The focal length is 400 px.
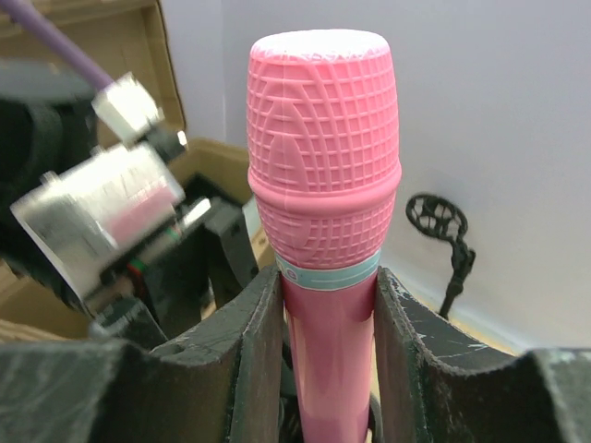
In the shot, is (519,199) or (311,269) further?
(519,199)

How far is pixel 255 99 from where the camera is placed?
98mm

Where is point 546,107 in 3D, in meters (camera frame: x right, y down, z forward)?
(0.312, -0.142, 0.470)

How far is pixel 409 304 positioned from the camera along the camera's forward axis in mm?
101

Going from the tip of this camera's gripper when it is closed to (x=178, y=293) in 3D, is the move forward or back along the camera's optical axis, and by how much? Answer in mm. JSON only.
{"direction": "forward", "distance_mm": 70}

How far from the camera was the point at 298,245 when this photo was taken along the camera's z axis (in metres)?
0.112

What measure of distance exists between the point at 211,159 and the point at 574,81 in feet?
1.868

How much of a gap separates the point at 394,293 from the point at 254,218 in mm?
516

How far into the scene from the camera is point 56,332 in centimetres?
53.7

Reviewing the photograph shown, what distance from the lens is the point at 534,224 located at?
542 millimetres

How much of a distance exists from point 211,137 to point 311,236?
0.832 meters

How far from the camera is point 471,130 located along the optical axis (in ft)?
1.788

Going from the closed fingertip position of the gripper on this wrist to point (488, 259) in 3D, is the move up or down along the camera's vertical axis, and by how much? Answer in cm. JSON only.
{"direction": "down", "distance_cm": 3.3}

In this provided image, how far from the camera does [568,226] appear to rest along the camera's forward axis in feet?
1.677

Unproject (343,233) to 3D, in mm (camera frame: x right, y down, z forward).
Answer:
(13, 3, 107)

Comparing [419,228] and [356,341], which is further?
[419,228]

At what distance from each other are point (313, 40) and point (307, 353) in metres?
0.103

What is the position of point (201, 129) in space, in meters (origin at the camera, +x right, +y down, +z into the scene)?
(-0.195, -0.193, 0.869)

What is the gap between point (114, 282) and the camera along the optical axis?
0.186 m

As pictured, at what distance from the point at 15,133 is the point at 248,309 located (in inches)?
6.45

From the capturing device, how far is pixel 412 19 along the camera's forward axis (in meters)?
0.534

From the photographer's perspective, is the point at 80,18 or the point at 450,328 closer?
the point at 450,328

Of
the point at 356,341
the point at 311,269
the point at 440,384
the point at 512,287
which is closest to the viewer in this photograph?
the point at 440,384

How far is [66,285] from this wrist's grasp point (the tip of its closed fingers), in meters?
0.150

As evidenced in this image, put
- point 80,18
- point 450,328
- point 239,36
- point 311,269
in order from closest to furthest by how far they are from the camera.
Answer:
point 450,328 < point 311,269 < point 80,18 < point 239,36

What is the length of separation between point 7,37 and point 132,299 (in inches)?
16.79

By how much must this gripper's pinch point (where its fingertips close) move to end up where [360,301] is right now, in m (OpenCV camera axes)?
(0.009, -0.002, -0.018)
